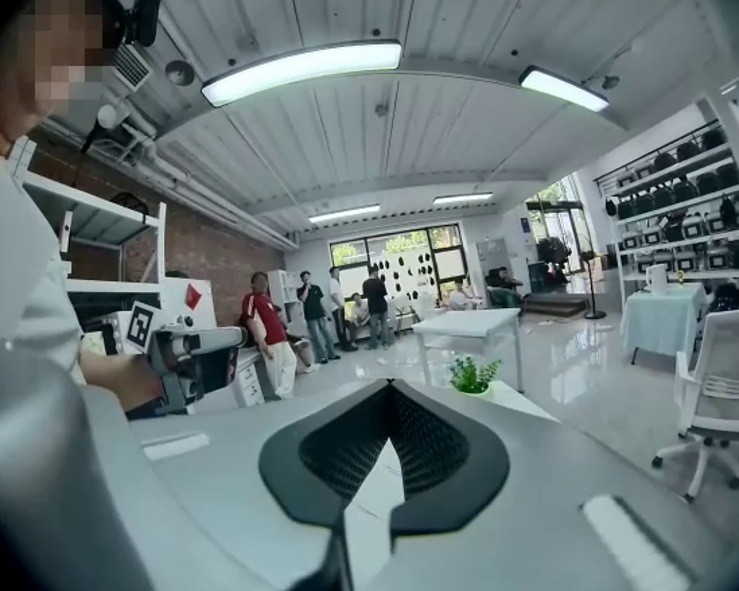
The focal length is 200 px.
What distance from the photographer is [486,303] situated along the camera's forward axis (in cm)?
427.5

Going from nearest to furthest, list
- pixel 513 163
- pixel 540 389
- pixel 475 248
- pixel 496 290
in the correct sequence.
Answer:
pixel 540 389 < pixel 513 163 < pixel 496 290 < pixel 475 248

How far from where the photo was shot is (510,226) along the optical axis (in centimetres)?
451.0

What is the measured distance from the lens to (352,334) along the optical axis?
4621 mm

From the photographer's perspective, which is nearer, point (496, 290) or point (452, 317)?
point (452, 317)

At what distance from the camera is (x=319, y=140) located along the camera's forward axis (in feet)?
6.349

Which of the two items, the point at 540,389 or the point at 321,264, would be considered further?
the point at 321,264

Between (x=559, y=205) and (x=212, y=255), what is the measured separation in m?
7.690

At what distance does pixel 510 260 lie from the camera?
447.5 cm

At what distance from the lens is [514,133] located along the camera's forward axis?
6.138ft

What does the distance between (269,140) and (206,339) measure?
2.450 meters

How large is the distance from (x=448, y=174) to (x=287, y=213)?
310.2 centimetres

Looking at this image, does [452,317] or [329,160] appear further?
[329,160]

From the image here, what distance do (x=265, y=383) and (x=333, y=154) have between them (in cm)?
308.4

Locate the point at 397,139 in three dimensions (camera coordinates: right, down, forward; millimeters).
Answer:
(306, -1902, 2076)

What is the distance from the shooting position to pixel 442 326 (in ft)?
5.420

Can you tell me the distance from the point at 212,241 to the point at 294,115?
6.438ft

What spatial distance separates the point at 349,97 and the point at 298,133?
68.4 centimetres

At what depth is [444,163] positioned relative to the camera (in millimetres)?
2678

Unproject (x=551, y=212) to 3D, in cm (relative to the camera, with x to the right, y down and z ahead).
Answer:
(486.6, -222.4, 398.4)

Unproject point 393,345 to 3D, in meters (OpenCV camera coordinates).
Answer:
(0.482, 1.017, 4.074)

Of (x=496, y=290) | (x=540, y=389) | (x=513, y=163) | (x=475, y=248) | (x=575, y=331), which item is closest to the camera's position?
(x=540, y=389)

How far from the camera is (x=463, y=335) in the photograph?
137.7 cm
